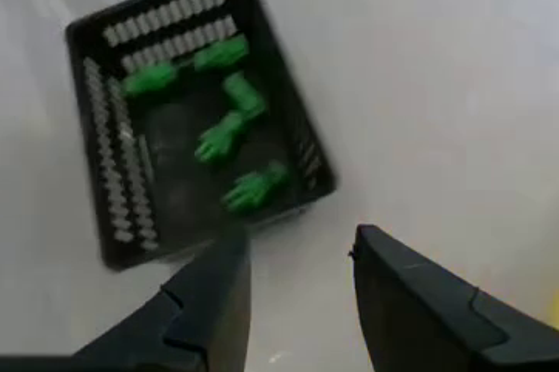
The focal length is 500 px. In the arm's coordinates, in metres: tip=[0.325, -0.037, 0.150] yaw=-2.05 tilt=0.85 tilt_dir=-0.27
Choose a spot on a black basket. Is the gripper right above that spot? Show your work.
Black basket: at (164, 215)
Spot straight below the gripper: (359, 344)
Offset right in the image ≈ -0.103 m
Offset up in the image ≈ 0.072 m
Image right, in the arm's axes = (cos(yaw), sin(yaw)) = (cos(-2.05), sin(-2.05)) = (-0.461, -0.887)
Image up, in the arm's axes = (-sin(yaw), cos(yaw)) = (0.887, -0.461)
Move = offset right · image right + offset up · image up = -0.103 · (-0.461, -0.887) + 0.072 · (0.887, -0.461) = (0.111, 0.058) m
Goal = tip + move = (0.325, -0.037) + (0.111, 0.058) = (0.436, 0.021) m
Length of the move = √(0.111² + 0.058²) = 0.125 m
Lined up (within 0.02 m)? 0.125 ≥ 0.02, so no
